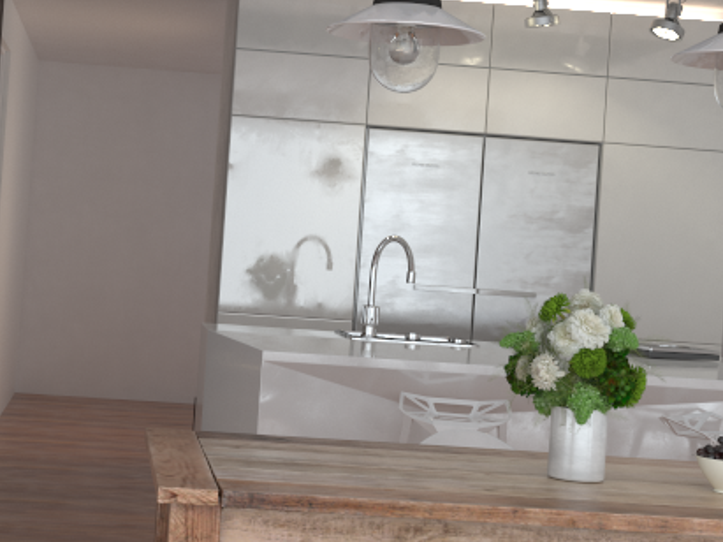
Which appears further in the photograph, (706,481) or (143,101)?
(143,101)

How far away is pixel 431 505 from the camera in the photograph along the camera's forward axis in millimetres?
3189

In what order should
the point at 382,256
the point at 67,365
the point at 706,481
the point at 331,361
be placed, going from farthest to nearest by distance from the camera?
the point at 67,365
the point at 382,256
the point at 331,361
the point at 706,481

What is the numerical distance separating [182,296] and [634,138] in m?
5.08

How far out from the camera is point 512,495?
3384mm

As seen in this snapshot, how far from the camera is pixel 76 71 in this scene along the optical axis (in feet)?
38.0

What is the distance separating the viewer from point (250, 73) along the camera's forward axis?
284 inches

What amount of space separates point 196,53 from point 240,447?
7.07 m

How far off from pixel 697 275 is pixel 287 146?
6.69ft

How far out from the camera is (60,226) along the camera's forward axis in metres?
11.6

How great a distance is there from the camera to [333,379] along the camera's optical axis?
212 inches

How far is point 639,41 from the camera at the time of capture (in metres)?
7.49

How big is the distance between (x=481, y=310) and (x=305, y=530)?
4.28 m

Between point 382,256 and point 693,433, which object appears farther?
point 382,256

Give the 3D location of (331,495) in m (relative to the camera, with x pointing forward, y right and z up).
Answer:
(3.17, -0.06, -0.45)

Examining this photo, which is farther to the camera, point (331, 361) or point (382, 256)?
point (382, 256)

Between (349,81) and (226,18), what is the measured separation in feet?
3.57

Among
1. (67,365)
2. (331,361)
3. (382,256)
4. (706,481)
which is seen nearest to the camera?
(706,481)

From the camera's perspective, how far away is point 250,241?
722 centimetres

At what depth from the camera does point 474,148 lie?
7389mm

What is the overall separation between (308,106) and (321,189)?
0.39 meters

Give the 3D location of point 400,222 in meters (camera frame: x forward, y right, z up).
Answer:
(7.34, 0.18, 0.23)

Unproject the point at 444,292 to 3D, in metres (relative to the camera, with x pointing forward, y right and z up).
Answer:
(7.38, 0.38, -0.10)
